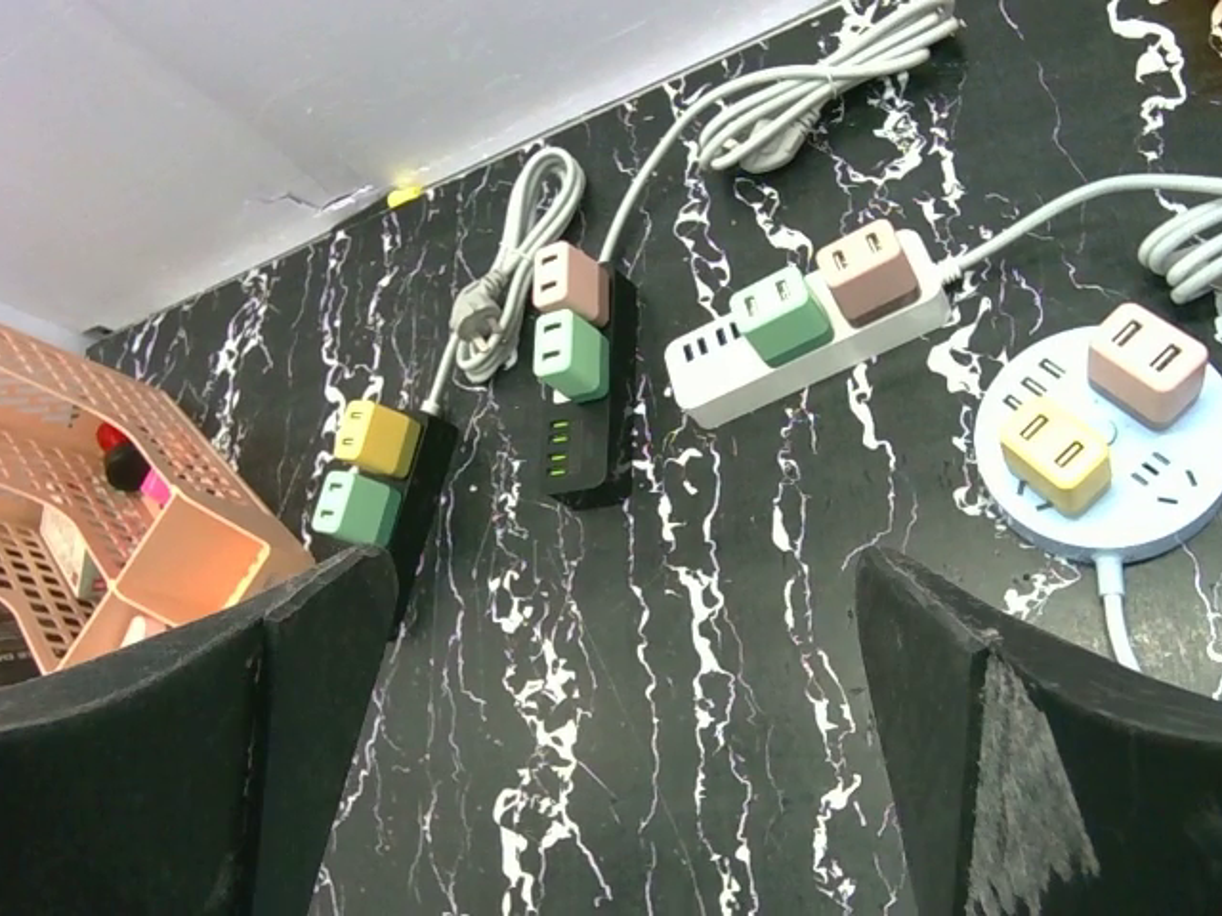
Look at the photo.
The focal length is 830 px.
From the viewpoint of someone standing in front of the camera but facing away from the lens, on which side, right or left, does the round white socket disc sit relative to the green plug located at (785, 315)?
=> right
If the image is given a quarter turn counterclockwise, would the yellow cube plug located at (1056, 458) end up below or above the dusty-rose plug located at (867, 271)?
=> above
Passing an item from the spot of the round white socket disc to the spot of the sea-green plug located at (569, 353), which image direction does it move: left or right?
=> left
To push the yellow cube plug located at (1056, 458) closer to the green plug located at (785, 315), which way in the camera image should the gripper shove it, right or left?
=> left
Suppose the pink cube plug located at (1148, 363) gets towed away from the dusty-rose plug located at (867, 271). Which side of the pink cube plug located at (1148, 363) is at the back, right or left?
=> left
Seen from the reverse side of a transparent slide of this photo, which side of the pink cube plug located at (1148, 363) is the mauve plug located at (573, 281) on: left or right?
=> right
